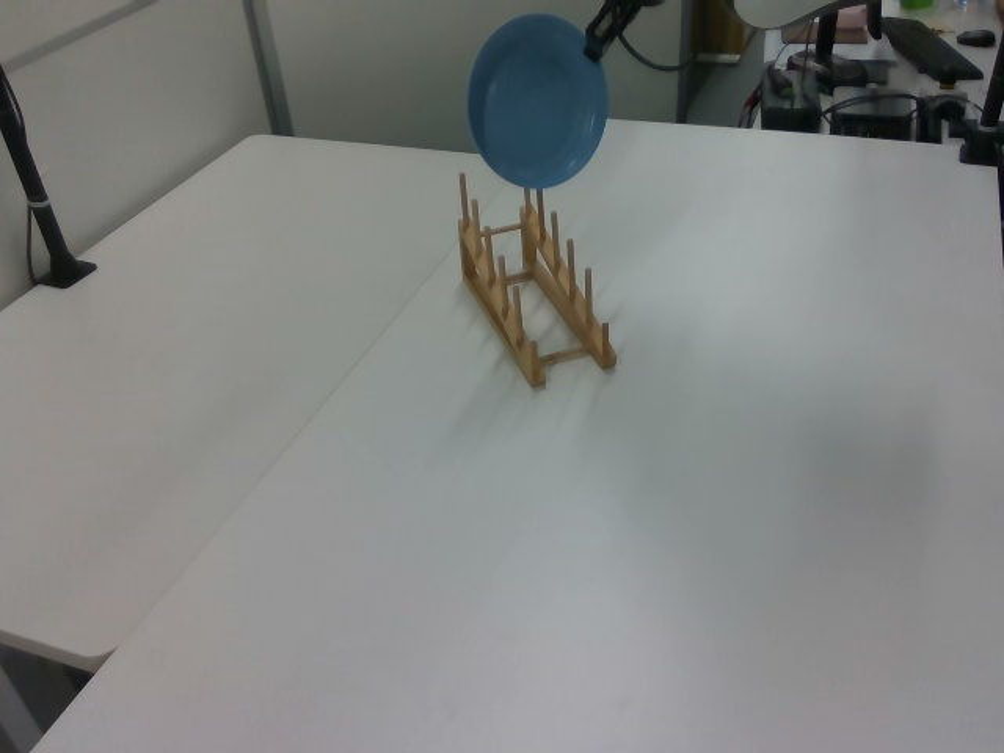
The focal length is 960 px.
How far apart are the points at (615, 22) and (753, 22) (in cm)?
20.9
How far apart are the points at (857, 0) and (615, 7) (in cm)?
27.7
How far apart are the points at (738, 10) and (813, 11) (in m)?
0.068
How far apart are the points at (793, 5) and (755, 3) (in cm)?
3.3
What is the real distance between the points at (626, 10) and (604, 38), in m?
0.037
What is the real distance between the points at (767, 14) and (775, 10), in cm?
0.9
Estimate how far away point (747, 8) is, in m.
0.885
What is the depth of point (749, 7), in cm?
88.3
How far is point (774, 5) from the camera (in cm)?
87.3
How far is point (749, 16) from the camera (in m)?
0.894
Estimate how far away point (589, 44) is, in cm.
114.8
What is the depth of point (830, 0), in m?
0.869
